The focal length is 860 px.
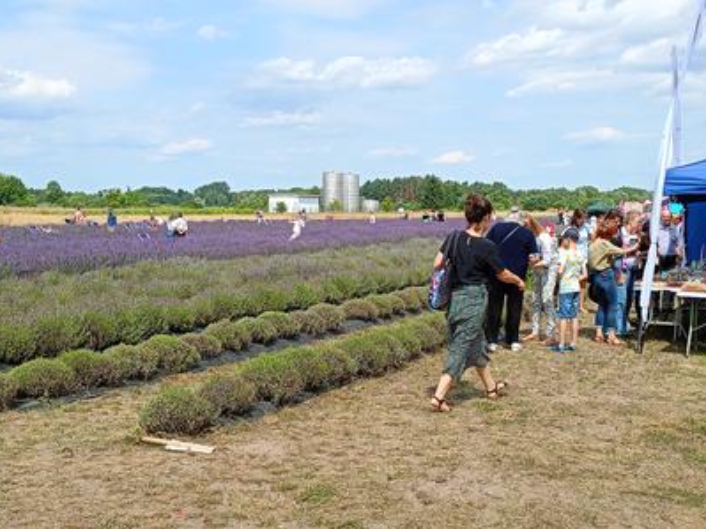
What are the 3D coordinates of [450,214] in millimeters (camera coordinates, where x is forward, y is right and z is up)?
(60160, 6872, 3463)

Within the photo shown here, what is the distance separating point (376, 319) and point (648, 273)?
4.81 metres

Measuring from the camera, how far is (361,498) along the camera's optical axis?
5.14m

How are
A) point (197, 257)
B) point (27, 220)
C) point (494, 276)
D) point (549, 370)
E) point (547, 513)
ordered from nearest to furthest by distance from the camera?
point (547, 513) < point (494, 276) < point (549, 370) < point (197, 257) < point (27, 220)

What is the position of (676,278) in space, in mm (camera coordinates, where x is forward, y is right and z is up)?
(11463, 4415, -193)

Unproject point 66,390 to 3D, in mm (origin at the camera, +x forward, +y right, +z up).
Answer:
(8037, -2646, -1168)

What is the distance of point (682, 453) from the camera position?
614cm

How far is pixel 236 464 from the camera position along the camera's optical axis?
19.4 feet

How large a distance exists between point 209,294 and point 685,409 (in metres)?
7.39

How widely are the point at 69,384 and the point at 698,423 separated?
562 centimetres

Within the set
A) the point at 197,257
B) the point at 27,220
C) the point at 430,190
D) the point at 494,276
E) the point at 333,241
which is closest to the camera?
the point at 494,276

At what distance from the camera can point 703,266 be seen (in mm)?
12730

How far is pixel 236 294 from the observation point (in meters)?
12.9

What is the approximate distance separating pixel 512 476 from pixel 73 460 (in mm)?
2996

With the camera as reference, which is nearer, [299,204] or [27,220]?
[27,220]

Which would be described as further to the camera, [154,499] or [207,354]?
[207,354]

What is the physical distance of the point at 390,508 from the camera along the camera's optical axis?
16.2 feet

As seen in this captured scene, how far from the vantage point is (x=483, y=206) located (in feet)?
22.7

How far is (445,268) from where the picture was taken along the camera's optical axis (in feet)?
23.2

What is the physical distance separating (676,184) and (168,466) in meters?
7.63

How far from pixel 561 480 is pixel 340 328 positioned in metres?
7.45

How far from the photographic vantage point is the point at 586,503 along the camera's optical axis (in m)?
5.05

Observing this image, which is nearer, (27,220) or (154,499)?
(154,499)
